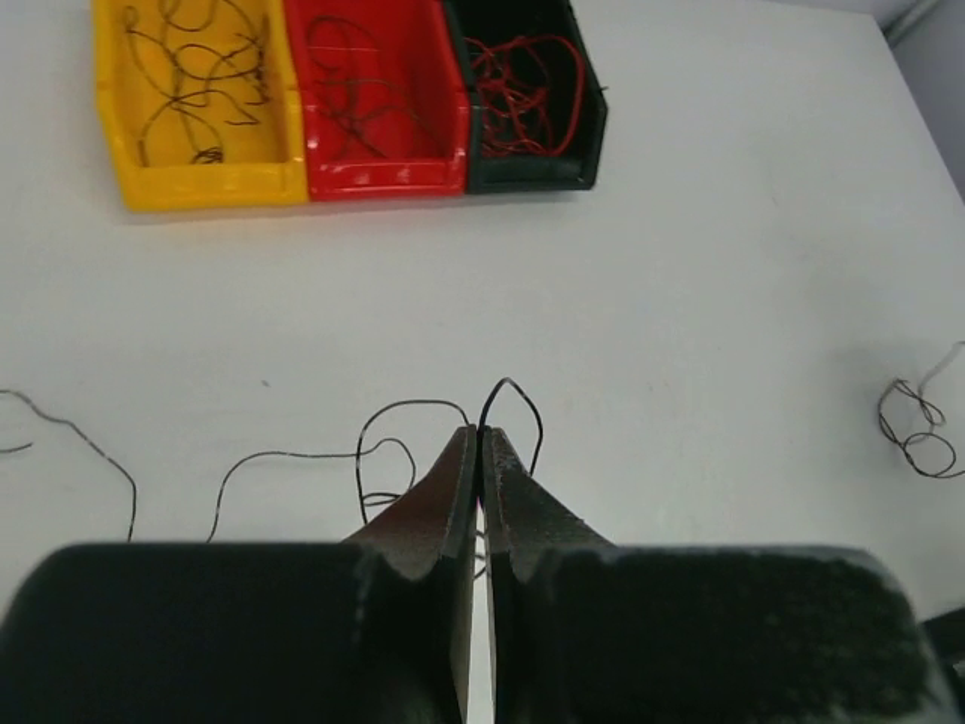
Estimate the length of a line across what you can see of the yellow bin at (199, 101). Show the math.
Physical size ≈ 12.0 cm
Edges: (99, 106), (299, 96)
Size in the image = √((299 − 99)² + (106 − 96)²) = 200 px
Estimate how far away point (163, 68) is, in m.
0.452
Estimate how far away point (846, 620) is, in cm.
3.1
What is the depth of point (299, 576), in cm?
3.3
